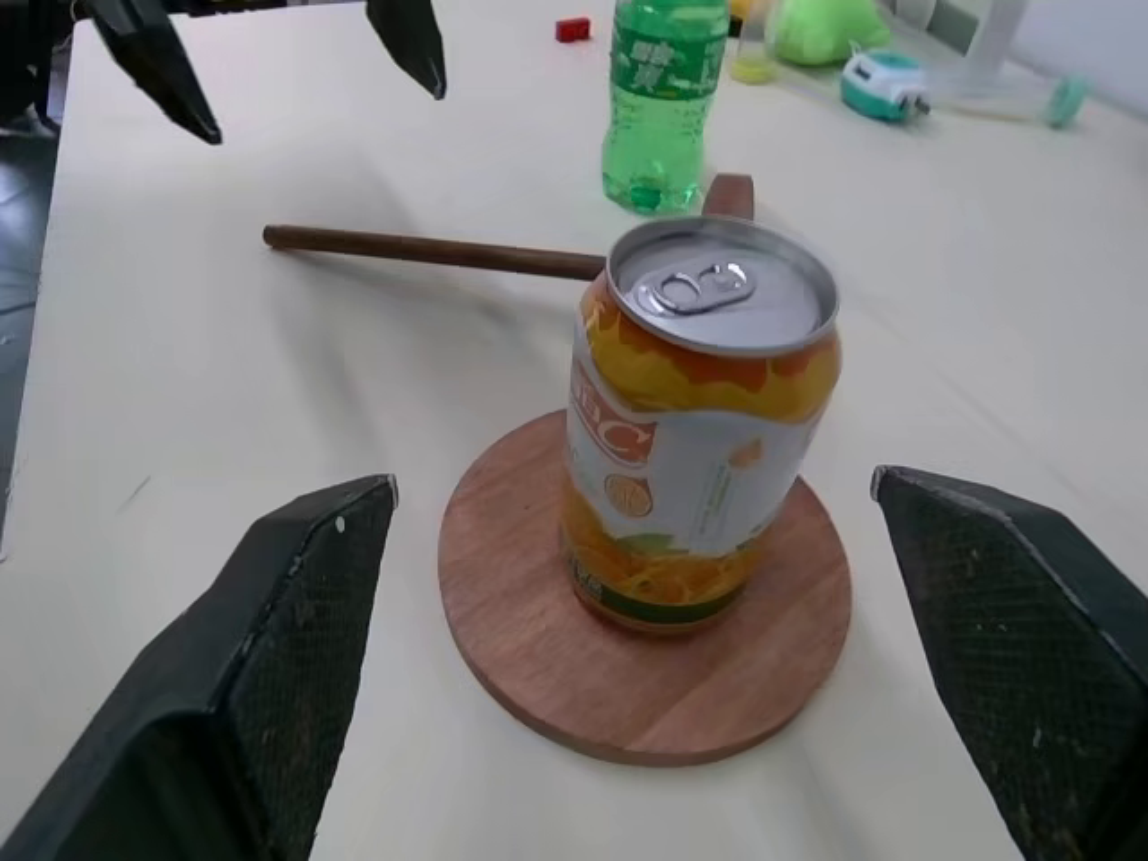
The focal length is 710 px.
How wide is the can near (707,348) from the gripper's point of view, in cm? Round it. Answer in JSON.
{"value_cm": 6}
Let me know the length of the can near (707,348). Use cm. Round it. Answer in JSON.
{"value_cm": 12}
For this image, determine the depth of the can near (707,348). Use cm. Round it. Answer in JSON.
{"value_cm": 15}
